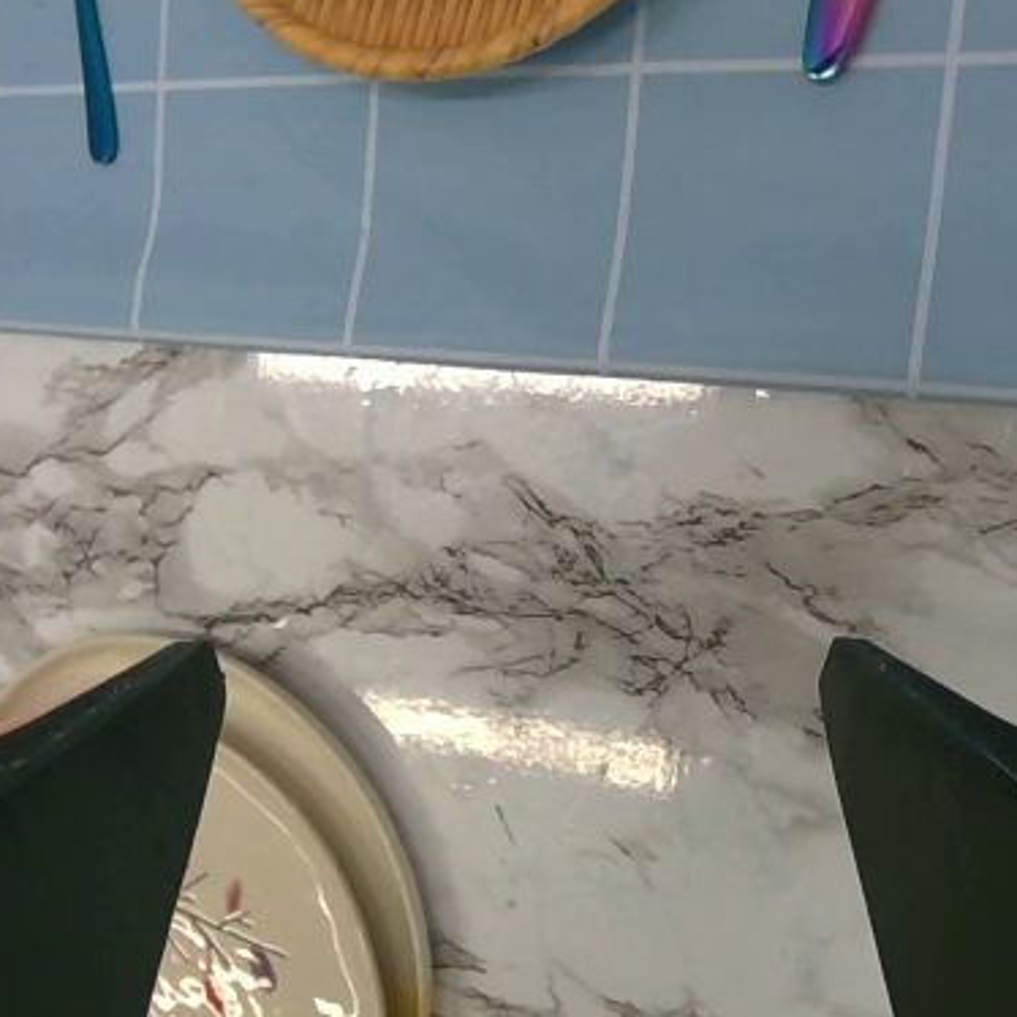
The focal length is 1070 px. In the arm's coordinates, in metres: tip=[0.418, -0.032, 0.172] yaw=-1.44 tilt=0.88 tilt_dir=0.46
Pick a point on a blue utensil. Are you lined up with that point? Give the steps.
Blue utensil: at (96, 72)
Spot straight below the gripper: (745, 567)
Error right in the picture ~ -0.217 m
Error up in the picture ~ 0.165 m
Picture right, in the arm's axes = (cos(yaw), sin(yaw)) = (cos(-1.44), sin(-1.44)) = (0.130, -0.991)
Picture up, in the arm's axes = (-sin(yaw), cos(yaw)) = (0.991, 0.130)
Move = error right * picture right + error up * picture up = -0.217 * (0.130, -0.991) + 0.165 * (0.991, 0.130) = (0.135, 0.236) m
New position = tip + move = (0.418, -0.032) + (0.135, 0.236) = (0.553, 0.204) m
Length of the move = sqrt(0.135**2 + 0.236**2) = 0.272 m
Lined up (within 0.02 m)? 0.272 >= 0.02, so no
